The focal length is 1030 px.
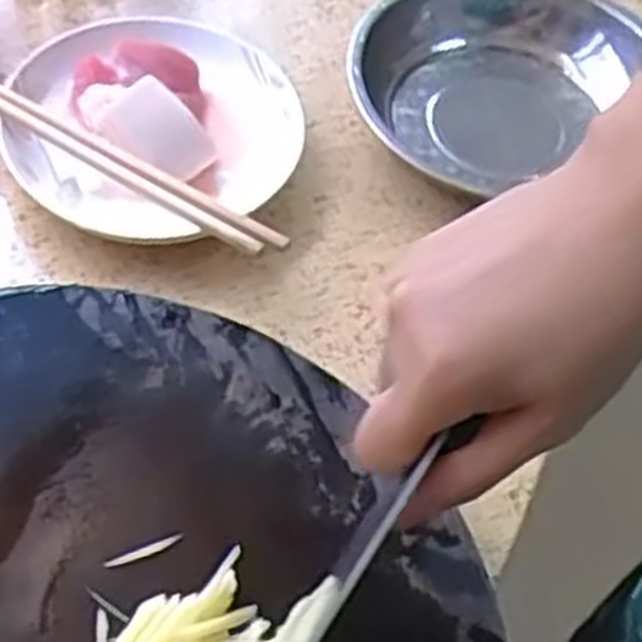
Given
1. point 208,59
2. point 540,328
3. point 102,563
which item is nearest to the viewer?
point 540,328

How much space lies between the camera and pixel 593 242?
0.313 meters

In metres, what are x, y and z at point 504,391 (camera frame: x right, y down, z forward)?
(0.054, 0.021, 0.311)

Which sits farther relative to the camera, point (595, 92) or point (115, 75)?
point (595, 92)

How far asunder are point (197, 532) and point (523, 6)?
0.406 meters

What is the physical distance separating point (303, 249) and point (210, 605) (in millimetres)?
251

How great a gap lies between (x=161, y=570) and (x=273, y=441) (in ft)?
0.257

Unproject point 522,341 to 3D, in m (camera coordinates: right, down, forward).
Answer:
(0.058, 0.006, 0.306)

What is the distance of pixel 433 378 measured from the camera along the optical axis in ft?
1.003

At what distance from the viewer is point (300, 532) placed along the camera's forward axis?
435mm

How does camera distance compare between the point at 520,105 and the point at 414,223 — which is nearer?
the point at 414,223

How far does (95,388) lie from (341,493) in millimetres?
121

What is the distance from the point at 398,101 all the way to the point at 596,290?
14.95 inches

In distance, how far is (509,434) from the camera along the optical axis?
0.325m

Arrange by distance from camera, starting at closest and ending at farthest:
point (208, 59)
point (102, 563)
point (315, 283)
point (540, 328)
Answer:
point (540, 328)
point (102, 563)
point (315, 283)
point (208, 59)

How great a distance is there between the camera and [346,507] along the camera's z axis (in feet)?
1.452

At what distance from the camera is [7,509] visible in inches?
16.33

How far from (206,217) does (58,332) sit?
0.108m

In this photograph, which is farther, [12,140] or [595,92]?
[595,92]

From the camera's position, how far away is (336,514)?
441mm

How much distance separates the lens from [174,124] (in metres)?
0.587

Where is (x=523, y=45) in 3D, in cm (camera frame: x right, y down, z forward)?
(12.5, -17.1, 67.6)

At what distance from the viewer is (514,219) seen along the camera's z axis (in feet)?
1.101
